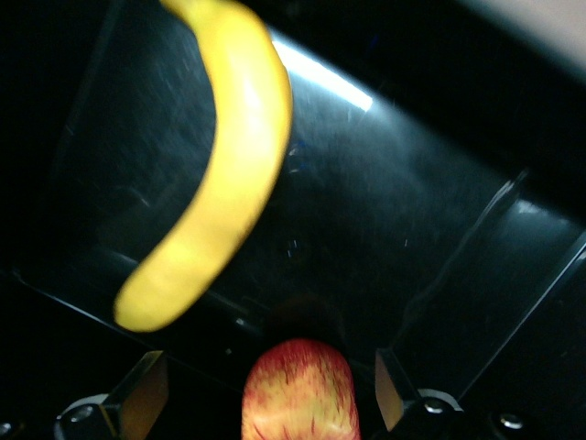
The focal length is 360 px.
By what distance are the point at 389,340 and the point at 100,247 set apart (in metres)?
0.197

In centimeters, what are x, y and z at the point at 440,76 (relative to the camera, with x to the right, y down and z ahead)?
(6.1, -6.2, 14.9)

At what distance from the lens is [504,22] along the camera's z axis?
0.100 m

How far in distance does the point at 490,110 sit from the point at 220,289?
0.585ft

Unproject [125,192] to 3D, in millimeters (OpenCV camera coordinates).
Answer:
(-103, -19, 215)

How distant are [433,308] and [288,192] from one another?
119 millimetres

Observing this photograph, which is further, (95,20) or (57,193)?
(57,193)

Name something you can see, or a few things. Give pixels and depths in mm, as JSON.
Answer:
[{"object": "apple", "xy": [299, 390], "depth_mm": 183}]

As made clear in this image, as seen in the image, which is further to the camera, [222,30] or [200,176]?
[200,176]

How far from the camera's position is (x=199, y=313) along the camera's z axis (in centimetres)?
23.4

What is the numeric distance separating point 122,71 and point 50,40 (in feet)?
0.122

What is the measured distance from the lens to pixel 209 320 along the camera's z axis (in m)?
0.235

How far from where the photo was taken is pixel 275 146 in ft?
0.556

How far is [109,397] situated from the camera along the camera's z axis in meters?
0.115

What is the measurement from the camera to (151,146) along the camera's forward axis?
8.15 inches

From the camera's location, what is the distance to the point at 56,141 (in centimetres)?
20.2

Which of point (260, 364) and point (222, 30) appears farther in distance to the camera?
point (260, 364)

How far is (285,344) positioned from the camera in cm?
21.7
